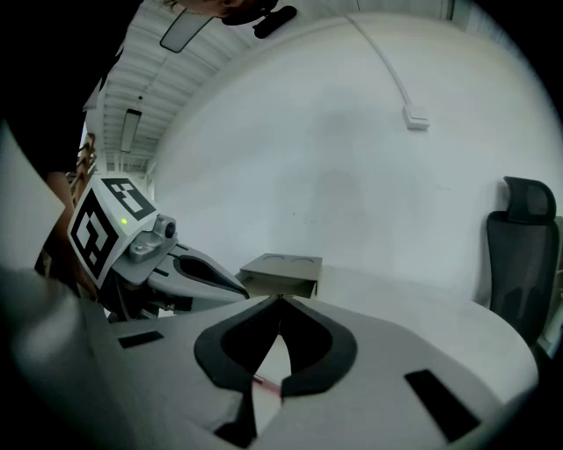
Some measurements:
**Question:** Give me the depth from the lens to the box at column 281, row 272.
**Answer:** about 37.3 cm

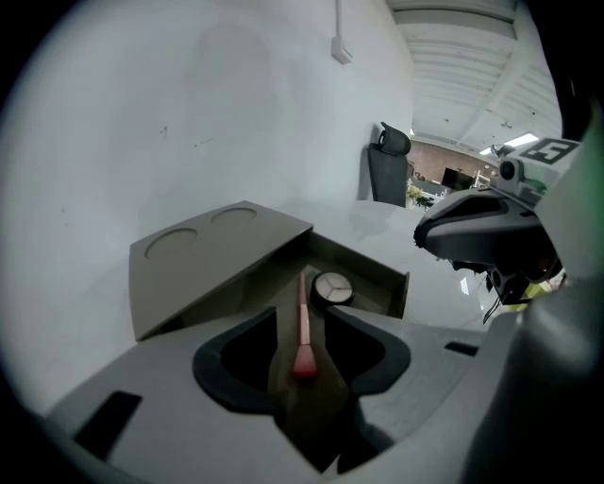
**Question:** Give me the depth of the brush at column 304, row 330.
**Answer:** about 12.0 cm

